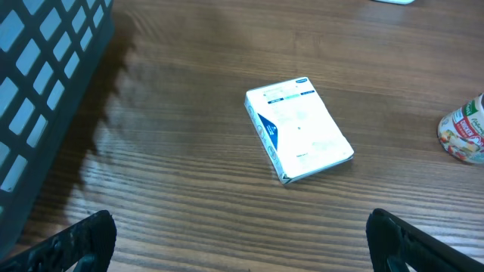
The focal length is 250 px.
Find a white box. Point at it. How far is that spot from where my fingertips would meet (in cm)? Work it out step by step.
Where the fingertips would meet: pixel (240, 223), depth: about 9.5 cm
White box: pixel (306, 144), depth: about 24.9 cm
Forward = object depth - fingertip depth = 24.9 - 9.5 = 15.4 cm
Right of the fingertips: about 6.5 cm
Down from the fingertips: about -2.6 cm
Straight-line distance = sqrt(forward^2 + right^2 + down^2) = sqrt(15.4^2 + 6.5^2 + (-2.6)^2) = 16.9 cm
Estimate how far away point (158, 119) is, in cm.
27.3
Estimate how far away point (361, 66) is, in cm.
34.7
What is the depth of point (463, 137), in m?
0.268
